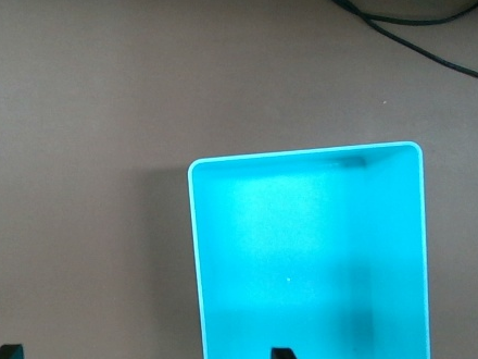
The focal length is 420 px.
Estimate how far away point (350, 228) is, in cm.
52.7
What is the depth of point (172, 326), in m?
0.524
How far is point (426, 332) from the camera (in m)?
0.440
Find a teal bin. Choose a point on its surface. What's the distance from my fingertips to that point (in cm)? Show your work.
Where the fingertips would meet: pixel (150, 357), depth ≈ 16.4 cm
Teal bin: pixel (310, 237), depth ≈ 52.5 cm
Ahead = object depth - fingertip depth = 52.5 - 16.4 = 36.1 cm
Right of the fingertips ≈ 17.5 cm
Down from the fingertips ≈ -1.8 cm
Straight-line distance = sqrt(ahead^2 + right^2 + down^2) = sqrt(36.1^2 + 17.5^2 + (-1.8)^2) = 40.2 cm
